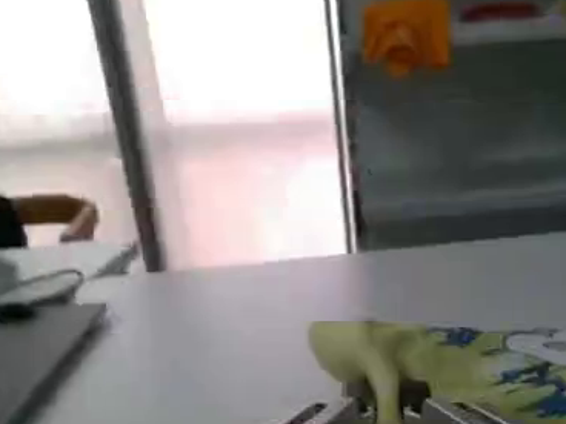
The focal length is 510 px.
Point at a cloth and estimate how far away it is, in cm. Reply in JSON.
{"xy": [405, 23], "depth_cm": 104.2}
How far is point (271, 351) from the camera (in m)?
0.400
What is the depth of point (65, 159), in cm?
171.2
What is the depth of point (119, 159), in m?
1.715
